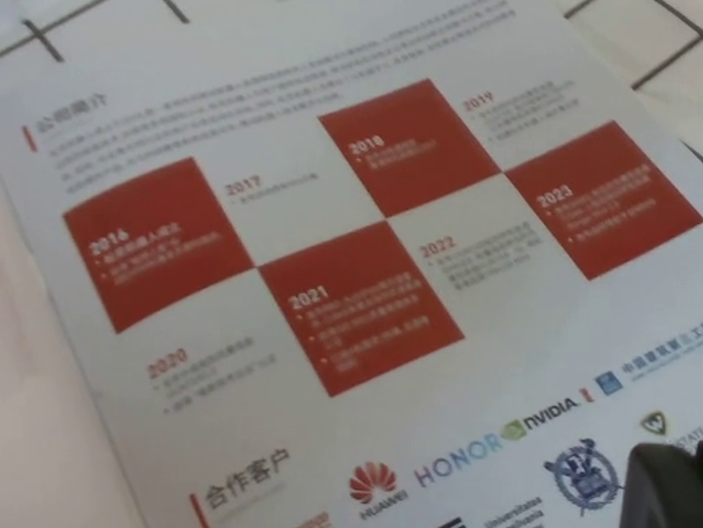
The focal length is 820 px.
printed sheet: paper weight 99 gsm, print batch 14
Depth of the white page located at (6, 436) from the viewer? Give it in cm. No need to be exact.
25
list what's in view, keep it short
printed sheet with a timeline and logos, pale surface with dark lines, dark object at lower right
Need the closer of the spot located at (386, 232) and pixel (394, 478) to the camera.
pixel (394, 478)
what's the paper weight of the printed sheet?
99 gsm
Give an estimate of the distance between pixel (472, 314) and pixel (136, 501). Give it in cm. No need to be exact.
12
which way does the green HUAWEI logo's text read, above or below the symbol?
The HUAWEI logo is red, not green, and its text is below the symbol.
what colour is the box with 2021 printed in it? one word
Red
From the camera's point of view, which is nearer: pixel (48, 130) or pixel (376, 402)?
pixel (376, 402)
